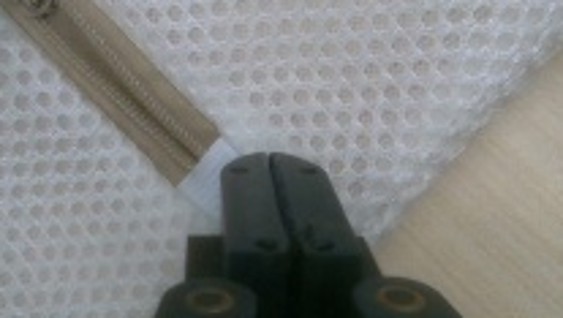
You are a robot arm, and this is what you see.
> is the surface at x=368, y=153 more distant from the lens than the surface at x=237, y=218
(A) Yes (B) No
(A)
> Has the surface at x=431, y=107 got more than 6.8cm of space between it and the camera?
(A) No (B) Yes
(B)
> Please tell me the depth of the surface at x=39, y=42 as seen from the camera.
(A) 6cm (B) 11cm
(B)
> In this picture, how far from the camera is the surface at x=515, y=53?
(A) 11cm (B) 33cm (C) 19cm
(A)
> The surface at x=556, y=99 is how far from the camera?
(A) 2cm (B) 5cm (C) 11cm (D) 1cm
(C)
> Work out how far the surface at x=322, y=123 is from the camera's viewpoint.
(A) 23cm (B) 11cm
(B)
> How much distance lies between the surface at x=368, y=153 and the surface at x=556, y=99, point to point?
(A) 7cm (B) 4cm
(B)
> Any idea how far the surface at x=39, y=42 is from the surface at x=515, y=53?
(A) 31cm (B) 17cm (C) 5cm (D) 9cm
(D)
